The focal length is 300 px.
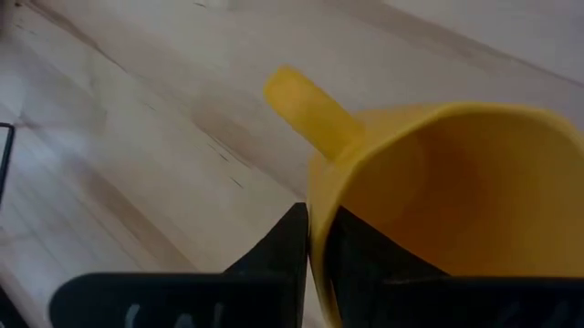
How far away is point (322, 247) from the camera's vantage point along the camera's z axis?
0.280 ft

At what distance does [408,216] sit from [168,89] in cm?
22.7

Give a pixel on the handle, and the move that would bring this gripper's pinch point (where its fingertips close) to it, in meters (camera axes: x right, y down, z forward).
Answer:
(306, 103), offset (-0.006, -0.038, -0.021)

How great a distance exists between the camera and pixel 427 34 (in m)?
0.175

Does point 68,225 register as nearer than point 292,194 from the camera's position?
No

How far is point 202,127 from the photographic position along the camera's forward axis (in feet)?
0.826

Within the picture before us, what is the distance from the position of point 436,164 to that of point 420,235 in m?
0.037

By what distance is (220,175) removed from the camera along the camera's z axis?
9.72 inches

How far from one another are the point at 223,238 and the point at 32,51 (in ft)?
1.136

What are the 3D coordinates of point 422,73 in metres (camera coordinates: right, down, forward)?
(0.078, -0.057, 0.177)

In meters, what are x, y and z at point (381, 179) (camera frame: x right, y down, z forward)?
(0.047, 0.007, 0.157)

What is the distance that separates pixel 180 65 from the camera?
0.258 m

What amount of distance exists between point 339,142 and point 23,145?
0.469 m

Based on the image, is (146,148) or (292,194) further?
(146,148)

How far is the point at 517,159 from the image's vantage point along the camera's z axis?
0.386 feet

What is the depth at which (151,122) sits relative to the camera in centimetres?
27.8

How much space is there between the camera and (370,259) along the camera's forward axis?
2.54 inches

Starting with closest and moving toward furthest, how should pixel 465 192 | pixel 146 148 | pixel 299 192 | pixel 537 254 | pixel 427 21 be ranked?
1. pixel 537 254
2. pixel 465 192
3. pixel 427 21
4. pixel 299 192
5. pixel 146 148
